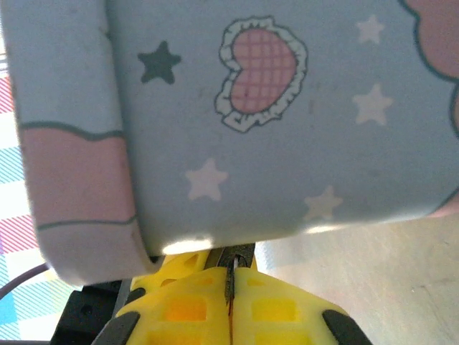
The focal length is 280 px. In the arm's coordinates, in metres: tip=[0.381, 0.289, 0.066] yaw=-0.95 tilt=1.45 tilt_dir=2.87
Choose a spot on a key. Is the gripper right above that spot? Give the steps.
Key: at (229, 284)
Where the gripper would land: (382, 253)
Offset right in the picture ≈ 0.003 m
Offset up in the picture ≈ 0.019 m, after correcting for the viewing angle (in raw pixels, the point is below the landing spot)
Picture right, in the arm's axes = (cos(yaw), sin(yaw)) = (cos(-0.95), sin(-0.95)) = (0.582, -0.813)
Picture up, in the arm's axes = (-sin(yaw), cos(yaw)) = (0.813, 0.582)
Move = offset right · picture right + offset up · picture up = 0.003 · (0.582, -0.813) + 0.019 · (0.813, 0.582) = (0.017, 0.009) m
Target = tip + move = (0.381, 0.289) + (0.017, 0.009) = (0.398, 0.298) m
Distance to move = √(0.017² + 0.009²) = 0.019 m
Lined up (within 0.02 m)? 0.019 < 0.02, so yes
